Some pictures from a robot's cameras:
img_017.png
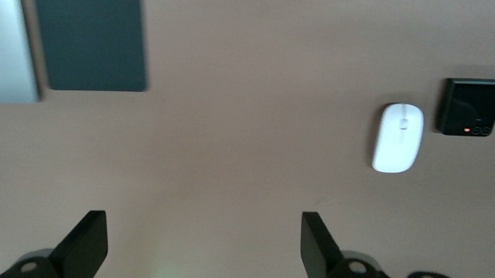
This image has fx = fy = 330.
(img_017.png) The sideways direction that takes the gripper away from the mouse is left.
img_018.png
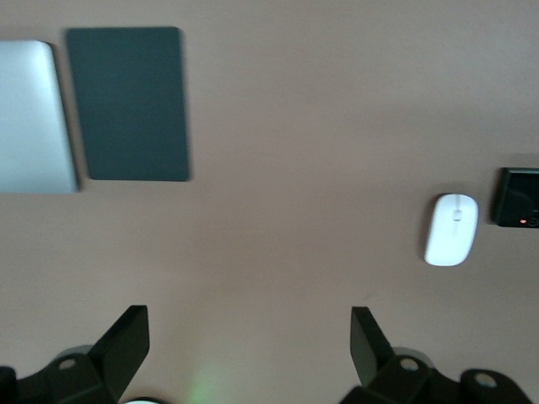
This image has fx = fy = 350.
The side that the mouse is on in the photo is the right.
